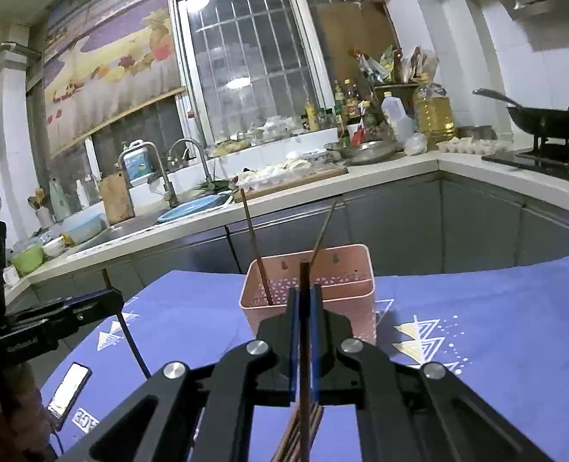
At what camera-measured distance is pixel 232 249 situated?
0.849 metres

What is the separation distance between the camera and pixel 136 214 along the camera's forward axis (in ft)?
4.268

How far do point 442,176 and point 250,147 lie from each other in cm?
91.2

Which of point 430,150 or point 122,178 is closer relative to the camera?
point 430,150

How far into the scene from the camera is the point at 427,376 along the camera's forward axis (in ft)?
0.195

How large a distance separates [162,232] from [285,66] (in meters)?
1.186

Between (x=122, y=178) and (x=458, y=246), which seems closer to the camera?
(x=458, y=246)

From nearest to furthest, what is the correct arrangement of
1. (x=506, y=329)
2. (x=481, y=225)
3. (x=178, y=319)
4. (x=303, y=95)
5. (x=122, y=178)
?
(x=506, y=329), (x=178, y=319), (x=481, y=225), (x=122, y=178), (x=303, y=95)

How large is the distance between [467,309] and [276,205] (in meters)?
0.608

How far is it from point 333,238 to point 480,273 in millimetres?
515

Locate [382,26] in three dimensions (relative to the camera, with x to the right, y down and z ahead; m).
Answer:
(0.547, -1.211, 1.140)

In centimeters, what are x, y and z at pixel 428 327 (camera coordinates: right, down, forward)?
(20.3, 13.9, 32.1)

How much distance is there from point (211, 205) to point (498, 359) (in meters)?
0.928

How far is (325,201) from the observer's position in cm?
81.9

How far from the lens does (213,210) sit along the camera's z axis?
851 millimetres

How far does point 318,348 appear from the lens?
0.079m

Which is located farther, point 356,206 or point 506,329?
point 356,206

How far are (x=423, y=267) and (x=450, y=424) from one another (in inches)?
40.25

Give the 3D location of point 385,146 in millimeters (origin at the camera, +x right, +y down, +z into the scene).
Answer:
(388, -331, 950)

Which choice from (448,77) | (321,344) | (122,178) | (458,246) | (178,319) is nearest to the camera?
(321,344)

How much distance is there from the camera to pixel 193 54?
1.204 metres

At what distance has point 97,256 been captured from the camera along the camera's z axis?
0.823m

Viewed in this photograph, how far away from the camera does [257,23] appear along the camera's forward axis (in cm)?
125.5
